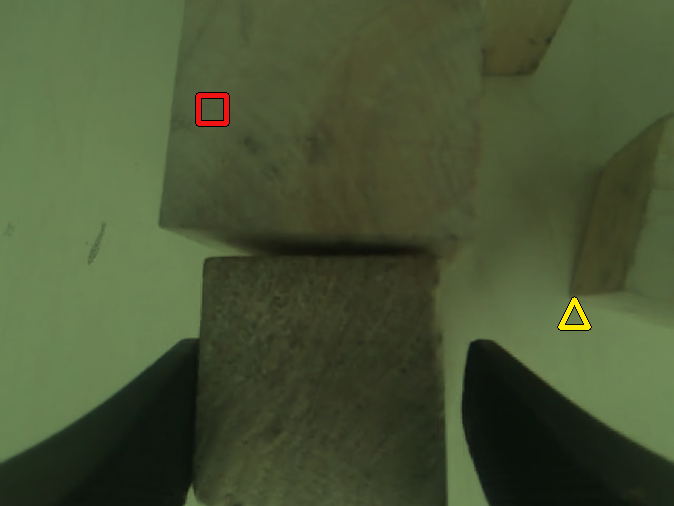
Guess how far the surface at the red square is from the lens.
99 millimetres
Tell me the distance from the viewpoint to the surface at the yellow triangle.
142 millimetres
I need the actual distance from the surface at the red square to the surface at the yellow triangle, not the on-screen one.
108 millimetres
